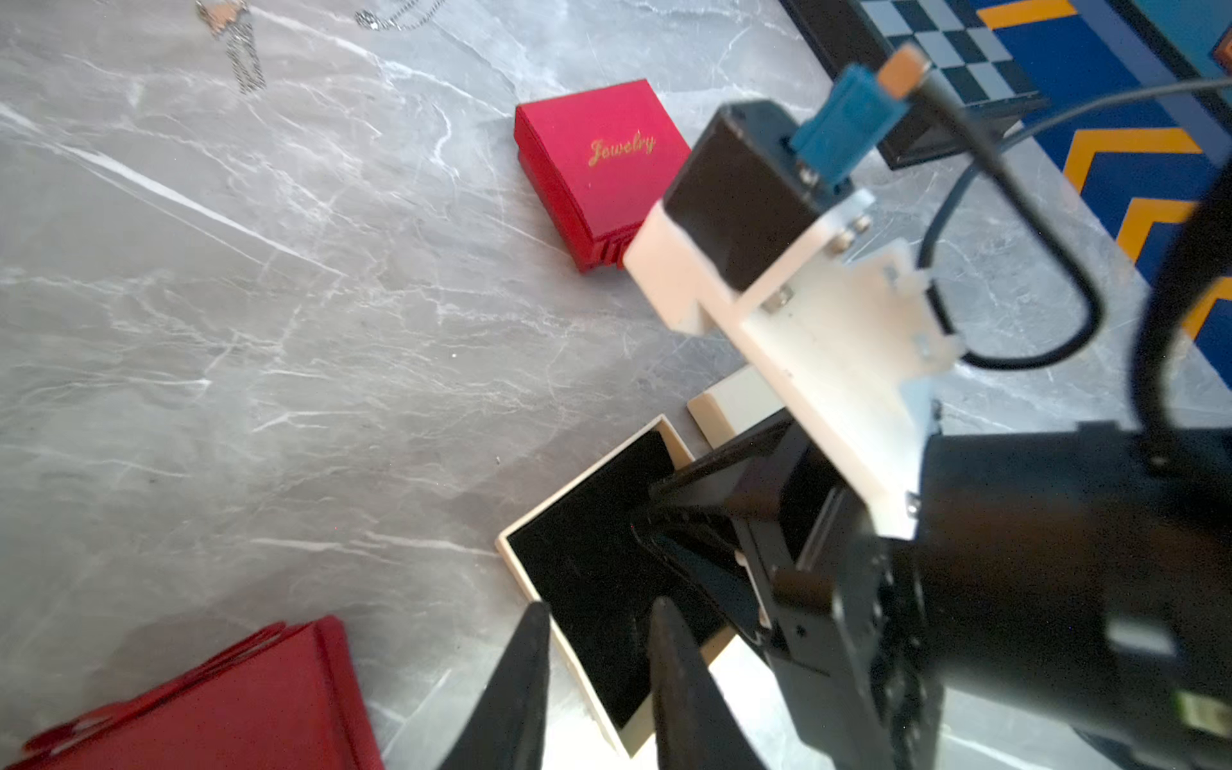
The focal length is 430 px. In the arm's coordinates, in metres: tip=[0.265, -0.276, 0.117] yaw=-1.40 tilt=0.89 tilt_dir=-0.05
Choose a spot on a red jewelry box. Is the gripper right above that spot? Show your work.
Red jewelry box: at (600, 142)
Where the gripper would land: (542, 595)
Error right in the image ~ 0.015 m
Error up in the image ~ 0.206 m
Image right, in the arm's axes = (cos(yaw), sin(yaw)) = (cos(-1.40), sin(-1.40)) = (0.170, -0.985)
Image up, in the arm's axes = (-sin(yaw), cos(yaw)) = (0.985, 0.170)
Move = error right * image right + error up * image up = 0.015 * (0.170, -0.985) + 0.206 * (0.985, 0.170) = (0.205, 0.020) m
Target = tip + move = (0.265, -0.276) + (0.205, 0.020) = (0.470, -0.256) m
Length of the move = sqrt(0.205**2 + 0.020**2) = 0.206 m
Lined up (within 0.02 m)? 0.206 >= 0.02, so no
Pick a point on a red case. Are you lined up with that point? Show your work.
Red case: at (267, 707)
Where the gripper would land: (542, 595)
Error right in the image ~ -0.085 m
Error up in the image ~ -0.026 m
Image right, in the arm's axes = (cos(yaw), sin(yaw)) = (cos(-1.40), sin(-1.40)) = (0.170, -0.985)
Image up, in the arm's axes = (-sin(yaw), cos(yaw)) = (0.985, 0.170)
Move = error right * image right + error up * image up = -0.085 * (0.170, -0.985) + (-0.026) * (0.985, 0.170) = (-0.040, 0.079) m
Target = tip + move = (0.265, -0.276) + (-0.040, 0.079) = (0.225, -0.197) m
Length of the move = sqrt((-0.040)**2 + 0.079**2) = 0.089 m
Lined up (within 0.02 m)? 0.089 >= 0.02, so no
